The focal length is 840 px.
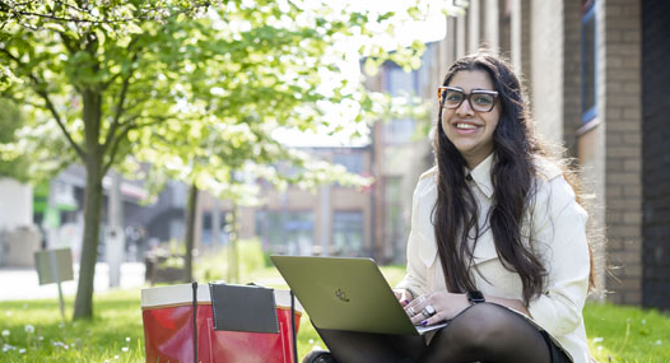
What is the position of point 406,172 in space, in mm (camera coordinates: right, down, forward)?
(2688, -333, 31284)

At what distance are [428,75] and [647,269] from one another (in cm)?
1731

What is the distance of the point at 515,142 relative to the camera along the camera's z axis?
346 cm

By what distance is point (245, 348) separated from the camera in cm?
388

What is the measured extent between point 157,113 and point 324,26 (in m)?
2.22

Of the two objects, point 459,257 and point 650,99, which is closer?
point 459,257

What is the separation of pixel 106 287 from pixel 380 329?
50.3ft

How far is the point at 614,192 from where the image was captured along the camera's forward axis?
892 cm

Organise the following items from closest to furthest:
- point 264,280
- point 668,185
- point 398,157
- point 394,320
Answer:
1. point 394,320
2. point 668,185
3. point 264,280
4. point 398,157

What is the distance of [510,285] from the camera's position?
3.40m

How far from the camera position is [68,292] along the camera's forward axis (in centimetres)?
1480

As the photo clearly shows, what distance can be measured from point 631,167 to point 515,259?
6.14 metres

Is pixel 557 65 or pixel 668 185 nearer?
pixel 668 185

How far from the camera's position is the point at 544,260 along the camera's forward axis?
3.29 m

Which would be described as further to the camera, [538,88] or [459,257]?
[538,88]

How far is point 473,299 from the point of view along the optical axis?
3.25 meters

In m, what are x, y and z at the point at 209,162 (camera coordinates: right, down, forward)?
(-1.81, -0.27, 12.02)

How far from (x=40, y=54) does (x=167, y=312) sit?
4.05 metres

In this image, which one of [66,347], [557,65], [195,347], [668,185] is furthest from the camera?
[557,65]

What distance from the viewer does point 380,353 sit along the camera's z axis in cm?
357

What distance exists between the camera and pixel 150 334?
3.85 m

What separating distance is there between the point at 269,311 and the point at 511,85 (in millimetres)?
1512

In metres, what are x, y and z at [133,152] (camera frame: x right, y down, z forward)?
(-2.42, -0.35, 9.99)
